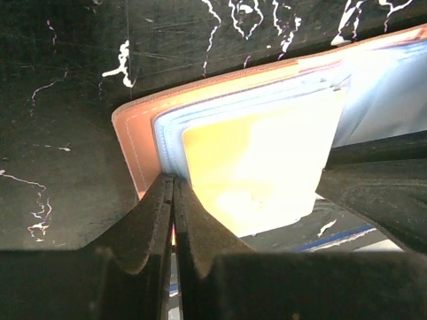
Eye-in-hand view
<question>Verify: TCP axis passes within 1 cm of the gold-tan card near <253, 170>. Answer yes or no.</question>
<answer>No</answer>
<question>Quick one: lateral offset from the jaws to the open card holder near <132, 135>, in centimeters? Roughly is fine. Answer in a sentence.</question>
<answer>The off-center distance of the open card holder near <132, 135> from the gripper centerline is 1 cm left.</answer>
